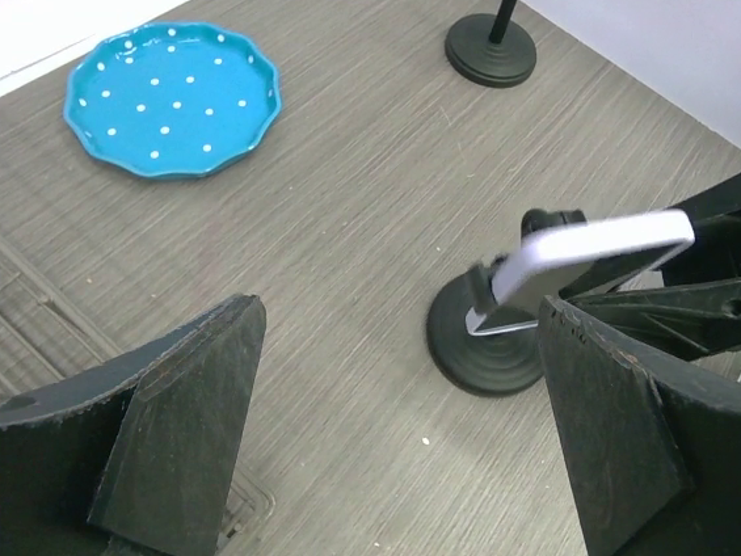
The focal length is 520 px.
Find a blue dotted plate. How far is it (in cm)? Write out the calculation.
Location: (169, 101)
Edges: (66, 100), (280, 100)
Span in pixels = 280 − 66 = 214 px
Actual span ≈ 19.4 cm
Depth = focal length × actual span ÷ span in pixels = 520 × 19.4 ÷ 214 = 47.1 cm
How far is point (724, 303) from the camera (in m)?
0.25
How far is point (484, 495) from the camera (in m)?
0.40
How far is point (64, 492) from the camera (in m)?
0.06
